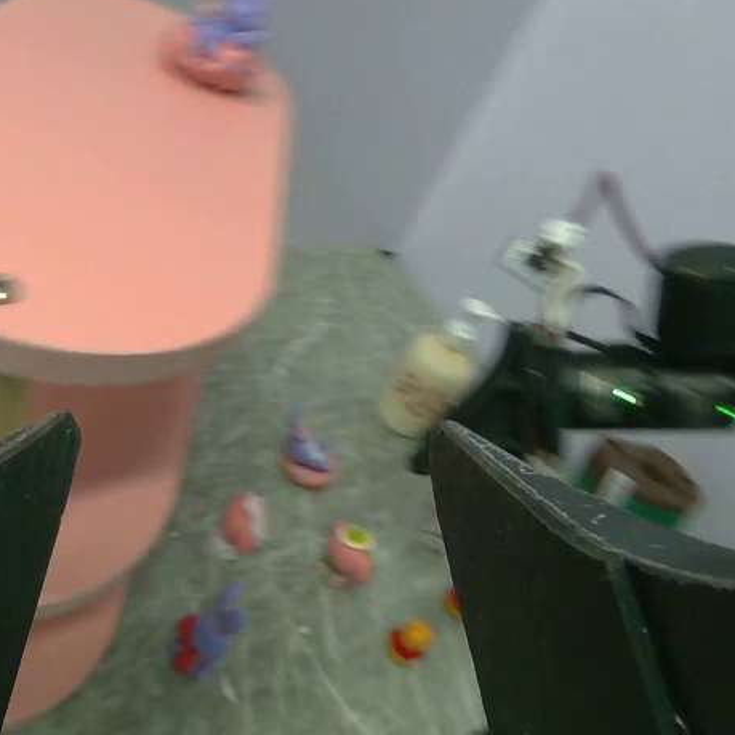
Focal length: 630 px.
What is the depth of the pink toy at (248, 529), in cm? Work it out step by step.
Actual size ≈ 4.2 cm
Edge pixels: (221, 520), (266, 535)
Size in pixels = sqrt((266 - 221)^2 + (535 - 520)^2) = 47 px
Depth = focal length * actual size / size in pixels = 630 * 4.2 / 47 = 56.3 cm
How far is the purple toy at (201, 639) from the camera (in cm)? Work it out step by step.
Actual size ≈ 6.6 cm
Edge pixels: (174, 667), (235, 606)
Size in pixels = sqrt((235 - 174)^2 + (667 - 606)^2) = 86 px
Depth = focal length * actual size / size in pixels = 630 * 6.6 / 86 = 48.3 cm
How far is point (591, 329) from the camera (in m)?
0.89
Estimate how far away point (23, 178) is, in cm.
24.3
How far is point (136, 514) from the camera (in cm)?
34.5
